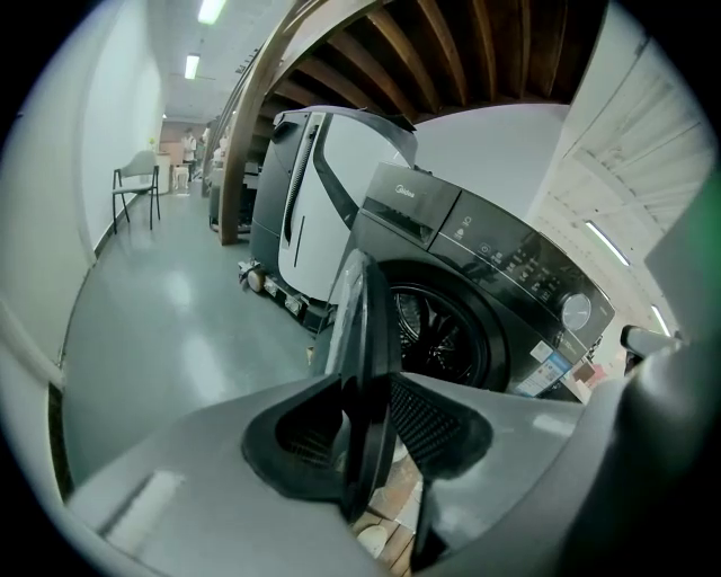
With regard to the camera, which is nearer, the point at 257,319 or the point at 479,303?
the point at 479,303

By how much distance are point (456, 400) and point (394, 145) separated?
0.720 metres

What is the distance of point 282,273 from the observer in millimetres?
777

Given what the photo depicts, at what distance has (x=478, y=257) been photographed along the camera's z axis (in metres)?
0.257

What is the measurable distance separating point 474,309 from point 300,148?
30.74 inches

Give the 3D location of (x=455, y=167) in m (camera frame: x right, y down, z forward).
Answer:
(0.745, -0.998, 1.092)

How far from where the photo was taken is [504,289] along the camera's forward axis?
9.51 inches

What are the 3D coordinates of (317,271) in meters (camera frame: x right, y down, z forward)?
(-0.197, -0.086, 0.711)

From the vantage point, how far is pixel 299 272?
0.736m

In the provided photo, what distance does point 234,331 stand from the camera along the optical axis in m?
0.732

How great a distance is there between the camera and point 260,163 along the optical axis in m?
1.158

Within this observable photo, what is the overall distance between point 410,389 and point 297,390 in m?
0.061

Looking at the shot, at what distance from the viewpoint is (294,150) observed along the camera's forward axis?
535 millimetres

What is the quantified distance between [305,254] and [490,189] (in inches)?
55.74

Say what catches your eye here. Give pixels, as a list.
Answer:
- door (359,305)

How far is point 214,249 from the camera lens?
1105 millimetres

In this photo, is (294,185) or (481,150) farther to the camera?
(481,150)

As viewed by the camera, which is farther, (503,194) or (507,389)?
(503,194)
